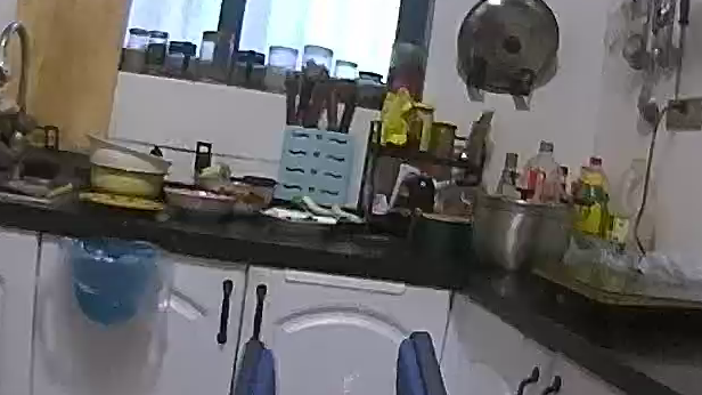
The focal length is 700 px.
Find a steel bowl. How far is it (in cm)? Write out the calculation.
Location: (513, 232)
Opposite edges: (473, 227), (566, 242)
Span in the image = sqrt((566 - 473)^2 + (242 - 227)^2) = 94 px
True span: about 20.3 cm
Distance from the camera = focal length * true span / span in the image = 700 * 20.3 / 94 = 151.2 cm
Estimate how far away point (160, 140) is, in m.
1.832
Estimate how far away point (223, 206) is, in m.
1.545
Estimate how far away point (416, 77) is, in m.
1.930
